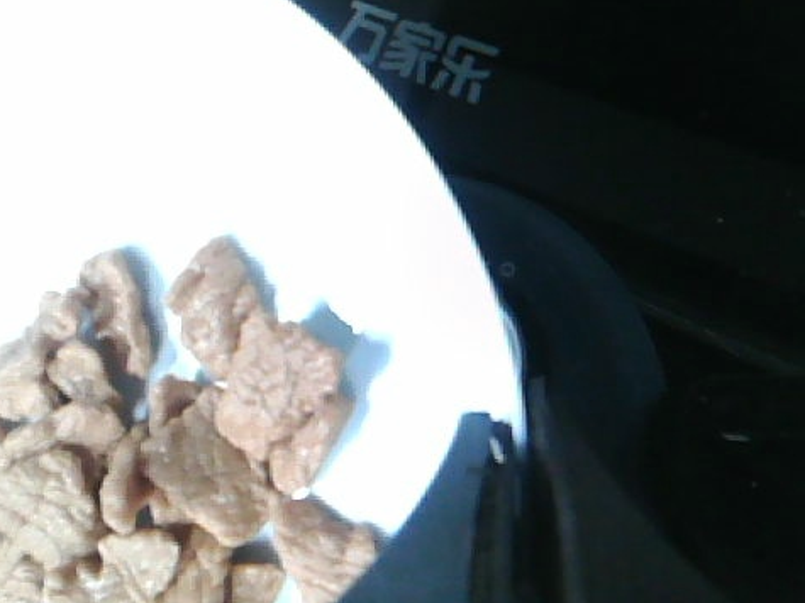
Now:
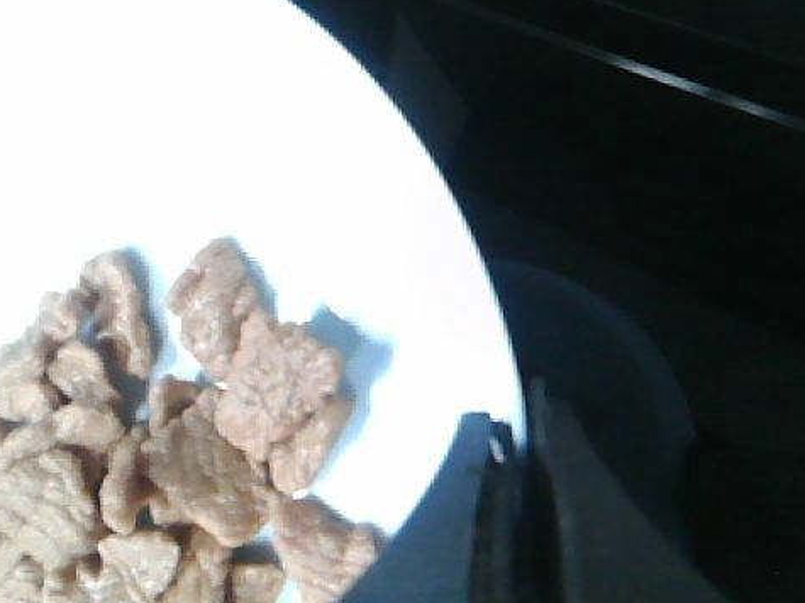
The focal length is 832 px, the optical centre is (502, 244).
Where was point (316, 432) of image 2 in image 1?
moved
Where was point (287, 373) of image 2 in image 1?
moved
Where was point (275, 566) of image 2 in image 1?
moved
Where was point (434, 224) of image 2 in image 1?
moved
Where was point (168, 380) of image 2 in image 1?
moved
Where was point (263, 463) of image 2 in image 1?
moved
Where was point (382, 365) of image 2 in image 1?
moved
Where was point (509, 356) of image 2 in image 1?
moved
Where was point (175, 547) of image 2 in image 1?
moved
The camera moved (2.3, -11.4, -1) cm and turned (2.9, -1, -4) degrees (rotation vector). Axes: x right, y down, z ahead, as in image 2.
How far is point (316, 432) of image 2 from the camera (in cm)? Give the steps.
In image 1: it moved, so can't triangulate
Depth: about 13.5 cm
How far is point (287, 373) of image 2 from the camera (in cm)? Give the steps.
In image 1: it moved, so can't triangulate
Depth: about 13.7 cm
